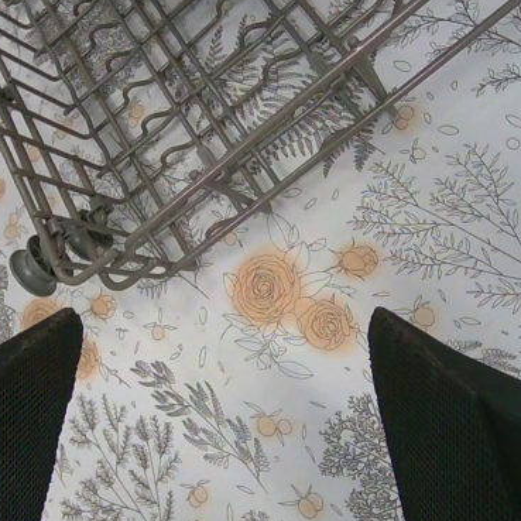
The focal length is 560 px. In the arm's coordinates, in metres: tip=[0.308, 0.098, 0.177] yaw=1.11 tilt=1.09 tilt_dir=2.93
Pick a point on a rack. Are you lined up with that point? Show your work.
Rack: at (150, 115)
Going straight down, the gripper lands at: (357, 329)
Offset right in the image ≈ -0.132 m
Offset up in the image ≈ 0.143 m
Image right, in the arm's axes = (cos(yaw), sin(yaw)) = (cos(1.11), sin(1.11)) = (0.445, 0.896)
Image up, in the arm's axes = (-sin(yaw), cos(yaw)) = (-0.896, 0.445)
Move = offset right · image right + offset up · image up = -0.132 · (0.445, 0.896) + 0.143 · (-0.896, 0.445) = (-0.187, -0.055) m
Goal = tip + move = (0.308, 0.098) + (-0.187, -0.055) = (0.121, 0.043) m
Length of the move = √((-0.187)² + (-0.055)²) = 0.195 m
Lined up (within 0.02 m)? 0.195 ≥ 0.02, so no
